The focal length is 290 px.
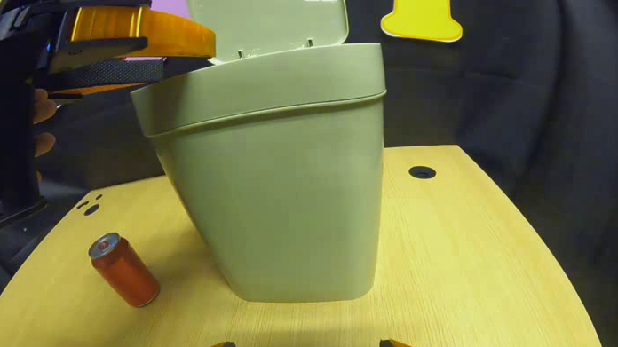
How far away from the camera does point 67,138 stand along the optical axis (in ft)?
1.865

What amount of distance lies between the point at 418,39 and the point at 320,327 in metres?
0.547

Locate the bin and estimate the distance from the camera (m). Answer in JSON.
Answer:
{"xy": [276, 184], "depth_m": 0.221}

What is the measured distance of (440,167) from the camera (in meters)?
0.547

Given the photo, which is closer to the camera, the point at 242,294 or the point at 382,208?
the point at 242,294

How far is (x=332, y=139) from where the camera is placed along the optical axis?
0.659 feet

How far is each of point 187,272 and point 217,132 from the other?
11.39 inches

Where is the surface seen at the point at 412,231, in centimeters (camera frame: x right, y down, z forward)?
(15.1, 9.0, 39.0)

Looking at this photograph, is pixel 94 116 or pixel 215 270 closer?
pixel 215 270

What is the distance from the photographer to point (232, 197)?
23.0cm

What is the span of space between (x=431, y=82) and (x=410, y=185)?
0.244 meters

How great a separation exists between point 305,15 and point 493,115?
47.5cm

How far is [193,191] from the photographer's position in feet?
0.760

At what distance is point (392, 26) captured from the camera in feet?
1.434

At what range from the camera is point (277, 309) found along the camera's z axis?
29.7 cm

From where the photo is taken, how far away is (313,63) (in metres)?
0.172

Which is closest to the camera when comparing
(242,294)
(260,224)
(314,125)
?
(314,125)

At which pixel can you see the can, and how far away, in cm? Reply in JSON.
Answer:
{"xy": [124, 270], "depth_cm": 29.2}

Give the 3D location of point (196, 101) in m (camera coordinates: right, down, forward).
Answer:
(-0.077, -0.060, 0.186)
